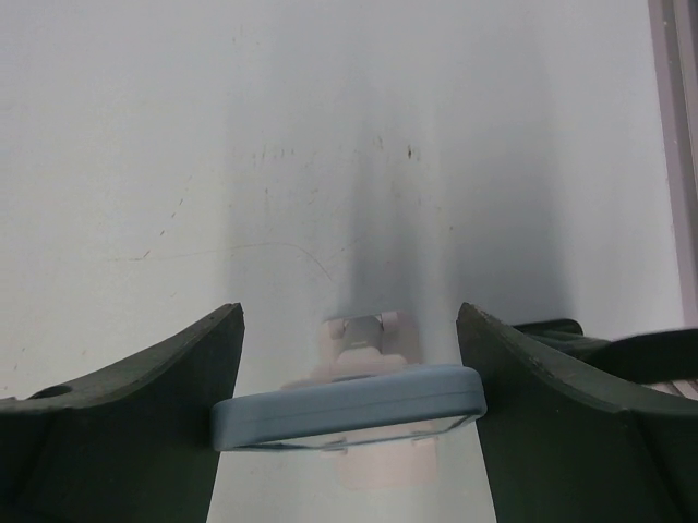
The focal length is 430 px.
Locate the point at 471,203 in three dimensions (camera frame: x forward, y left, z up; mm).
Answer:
(294, -81, 42)

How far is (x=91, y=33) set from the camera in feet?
1.12

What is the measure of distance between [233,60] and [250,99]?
1.43 inches

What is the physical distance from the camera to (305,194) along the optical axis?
1.005 feet

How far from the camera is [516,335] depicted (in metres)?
0.11

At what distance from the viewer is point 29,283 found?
1.046 feet

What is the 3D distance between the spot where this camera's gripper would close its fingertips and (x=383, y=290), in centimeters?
14.4

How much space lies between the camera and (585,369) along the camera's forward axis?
87 mm

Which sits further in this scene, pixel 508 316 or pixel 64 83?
pixel 64 83

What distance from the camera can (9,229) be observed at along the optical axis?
0.33 m

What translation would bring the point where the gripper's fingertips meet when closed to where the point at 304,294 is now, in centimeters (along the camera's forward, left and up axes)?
(14.7, 3.3, -0.4)

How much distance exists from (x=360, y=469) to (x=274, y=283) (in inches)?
5.33

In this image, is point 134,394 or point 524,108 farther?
point 524,108

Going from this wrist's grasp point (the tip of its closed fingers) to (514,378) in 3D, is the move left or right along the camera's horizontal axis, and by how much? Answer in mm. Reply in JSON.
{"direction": "right", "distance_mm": 38}

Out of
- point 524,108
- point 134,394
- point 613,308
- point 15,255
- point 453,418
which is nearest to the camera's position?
point 134,394

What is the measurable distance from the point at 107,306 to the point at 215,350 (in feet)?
0.79

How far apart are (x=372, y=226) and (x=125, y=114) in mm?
213

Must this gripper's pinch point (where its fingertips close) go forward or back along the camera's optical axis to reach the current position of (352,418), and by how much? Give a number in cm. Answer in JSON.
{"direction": "back", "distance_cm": 4.7}

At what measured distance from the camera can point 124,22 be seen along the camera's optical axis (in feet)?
1.12

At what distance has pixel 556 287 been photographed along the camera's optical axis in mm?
281

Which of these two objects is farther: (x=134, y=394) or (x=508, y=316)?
(x=508, y=316)

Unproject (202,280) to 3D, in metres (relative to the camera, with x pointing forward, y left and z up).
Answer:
(0.306, 0.109, -0.011)

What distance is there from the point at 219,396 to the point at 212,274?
0.20 metres

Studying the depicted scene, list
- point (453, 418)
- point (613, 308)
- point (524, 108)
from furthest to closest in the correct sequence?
point (524, 108) → point (613, 308) → point (453, 418)

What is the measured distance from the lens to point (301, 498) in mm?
279

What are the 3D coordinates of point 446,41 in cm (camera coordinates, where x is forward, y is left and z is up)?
(31.1, -6.8, 16.4)

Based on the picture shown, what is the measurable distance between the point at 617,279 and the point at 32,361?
1.365 feet
